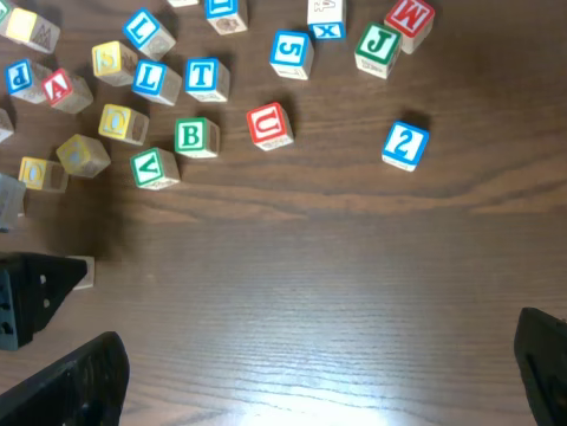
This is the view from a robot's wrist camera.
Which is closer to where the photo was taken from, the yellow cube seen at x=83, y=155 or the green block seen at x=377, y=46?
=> Looks like the green block.
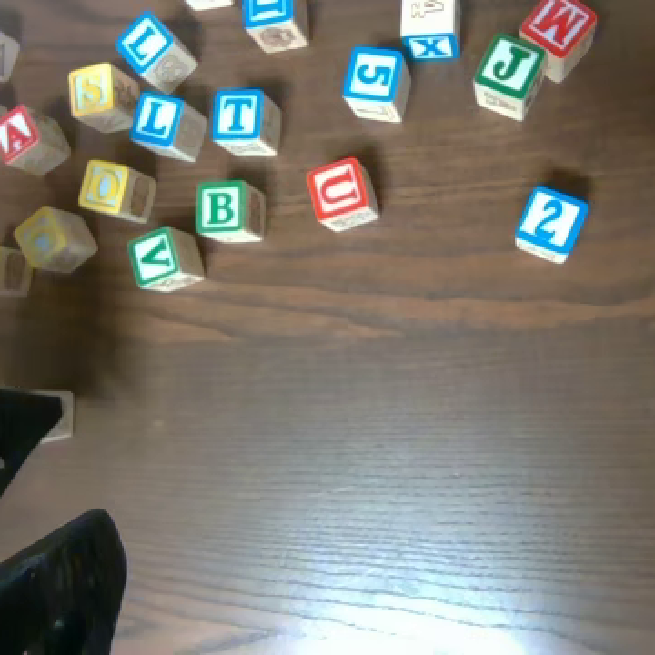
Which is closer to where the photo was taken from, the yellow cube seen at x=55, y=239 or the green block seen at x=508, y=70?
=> Looks like the green block.
